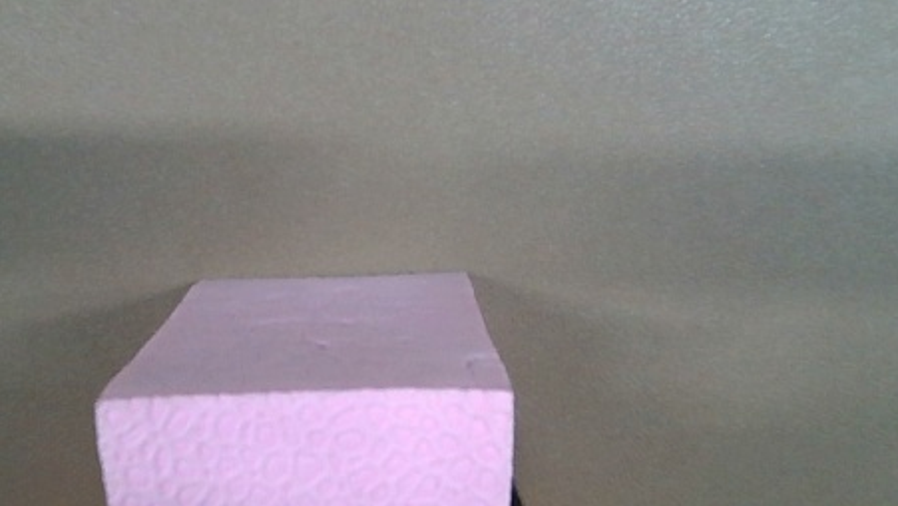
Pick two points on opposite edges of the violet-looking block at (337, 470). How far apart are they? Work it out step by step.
Actual size ≈ 5.9 cm
Edges: (102, 470), (510, 470)
Apparent size = 510 - 102 = 408 px
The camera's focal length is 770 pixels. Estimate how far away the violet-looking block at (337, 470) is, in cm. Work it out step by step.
Depth = focal length × actual size / apparent size = 770 × 5.9 / 408 = 11.1 cm
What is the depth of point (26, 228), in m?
0.169
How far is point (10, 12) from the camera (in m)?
0.162
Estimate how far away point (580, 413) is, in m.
0.175
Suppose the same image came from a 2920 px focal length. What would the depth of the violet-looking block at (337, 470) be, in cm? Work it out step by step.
Depth = focal length × actual size / apparent size = 2920 × 5.9 / 408 = 42.2 cm
